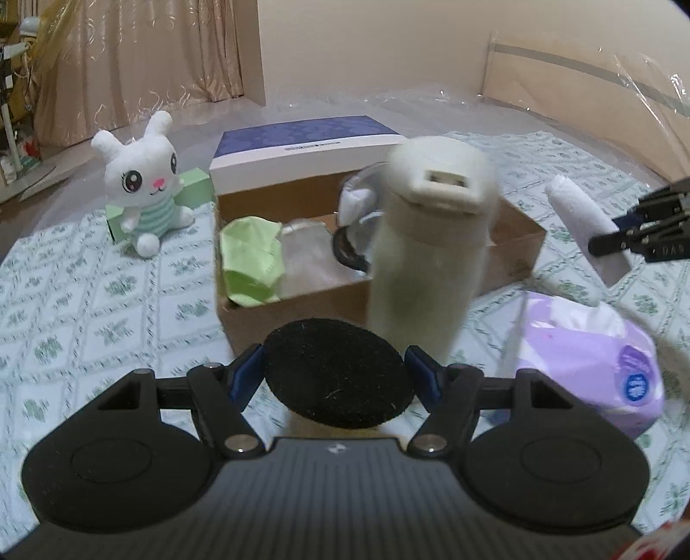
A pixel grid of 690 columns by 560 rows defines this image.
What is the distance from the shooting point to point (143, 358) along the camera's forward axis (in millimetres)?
261

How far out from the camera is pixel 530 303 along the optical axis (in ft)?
0.725

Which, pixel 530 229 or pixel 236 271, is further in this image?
pixel 530 229

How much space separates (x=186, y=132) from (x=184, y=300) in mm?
853

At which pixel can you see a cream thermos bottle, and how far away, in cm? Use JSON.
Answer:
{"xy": [431, 241], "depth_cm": 14.6}

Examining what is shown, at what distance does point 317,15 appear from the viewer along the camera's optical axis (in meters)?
1.004

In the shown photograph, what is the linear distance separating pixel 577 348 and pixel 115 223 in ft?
1.903

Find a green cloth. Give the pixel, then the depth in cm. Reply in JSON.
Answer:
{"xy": [250, 259], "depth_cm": 29.9}

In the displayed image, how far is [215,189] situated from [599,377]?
21.66 inches

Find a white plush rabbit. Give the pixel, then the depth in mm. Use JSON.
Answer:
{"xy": [142, 180], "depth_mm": 343}

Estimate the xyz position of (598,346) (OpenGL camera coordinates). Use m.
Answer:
(0.180, -0.050, -0.161)

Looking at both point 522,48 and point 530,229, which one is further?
point 522,48

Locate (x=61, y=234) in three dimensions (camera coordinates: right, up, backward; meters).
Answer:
(-0.537, 0.075, -0.454)

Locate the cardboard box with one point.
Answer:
(302,309)

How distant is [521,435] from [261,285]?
0.256 m

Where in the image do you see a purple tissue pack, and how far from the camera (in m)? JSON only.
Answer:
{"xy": [591, 358], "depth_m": 0.160}

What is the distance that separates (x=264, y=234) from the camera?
34.8cm

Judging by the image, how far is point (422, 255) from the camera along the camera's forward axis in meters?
0.152

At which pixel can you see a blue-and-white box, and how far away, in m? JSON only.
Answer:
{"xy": [302, 146], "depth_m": 0.524}

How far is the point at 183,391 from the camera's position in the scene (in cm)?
8.1

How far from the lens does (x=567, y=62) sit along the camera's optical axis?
94.6cm

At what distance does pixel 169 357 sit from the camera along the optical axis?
263mm

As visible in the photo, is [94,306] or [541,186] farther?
[541,186]
